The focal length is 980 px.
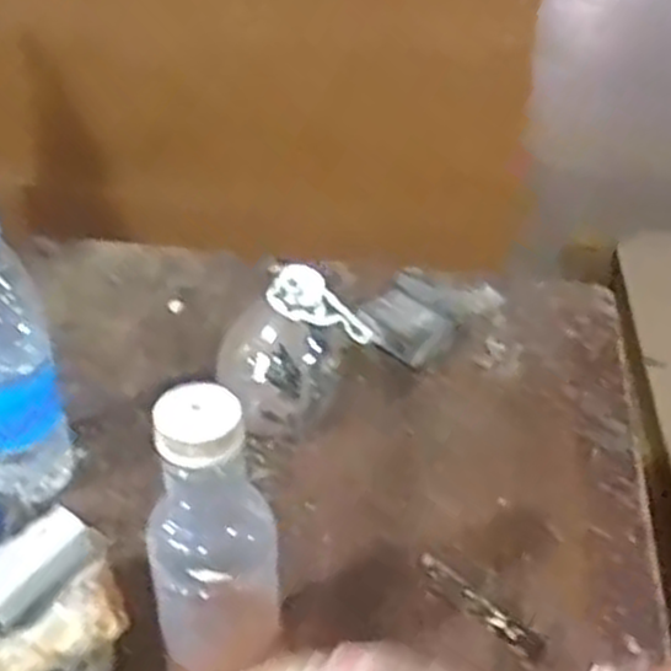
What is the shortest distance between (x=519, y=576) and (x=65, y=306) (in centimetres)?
46.1

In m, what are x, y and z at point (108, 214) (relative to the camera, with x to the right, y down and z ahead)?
(-0.466, -0.250, 2.060)

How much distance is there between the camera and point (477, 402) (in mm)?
777

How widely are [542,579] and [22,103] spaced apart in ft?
4.950

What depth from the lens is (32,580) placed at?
52.9cm

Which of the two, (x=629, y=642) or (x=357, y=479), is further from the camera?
(x=357, y=479)

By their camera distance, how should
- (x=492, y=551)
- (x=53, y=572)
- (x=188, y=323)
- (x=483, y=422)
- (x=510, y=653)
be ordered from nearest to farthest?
(x=53, y=572) < (x=510, y=653) < (x=492, y=551) < (x=483, y=422) < (x=188, y=323)

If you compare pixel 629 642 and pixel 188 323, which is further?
pixel 188 323

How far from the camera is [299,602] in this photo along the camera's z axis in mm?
619

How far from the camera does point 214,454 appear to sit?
1.504ft

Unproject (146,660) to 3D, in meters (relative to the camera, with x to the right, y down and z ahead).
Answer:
(-0.110, 0.190, 0.587)

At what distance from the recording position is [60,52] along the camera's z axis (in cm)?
183.7

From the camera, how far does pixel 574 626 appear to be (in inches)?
23.73

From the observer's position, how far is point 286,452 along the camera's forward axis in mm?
730

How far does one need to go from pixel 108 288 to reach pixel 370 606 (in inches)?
16.45

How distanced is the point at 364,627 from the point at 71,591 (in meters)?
0.178

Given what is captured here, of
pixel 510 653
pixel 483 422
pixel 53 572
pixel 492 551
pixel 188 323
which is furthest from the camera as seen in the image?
pixel 188 323

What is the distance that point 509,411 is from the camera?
767 mm

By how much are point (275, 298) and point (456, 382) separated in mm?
183

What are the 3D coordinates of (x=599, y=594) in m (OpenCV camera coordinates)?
(0.168, 0.165, 0.620)

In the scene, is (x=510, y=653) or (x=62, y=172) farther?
(x=62, y=172)

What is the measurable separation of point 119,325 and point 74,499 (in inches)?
8.11

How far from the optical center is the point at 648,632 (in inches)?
23.73
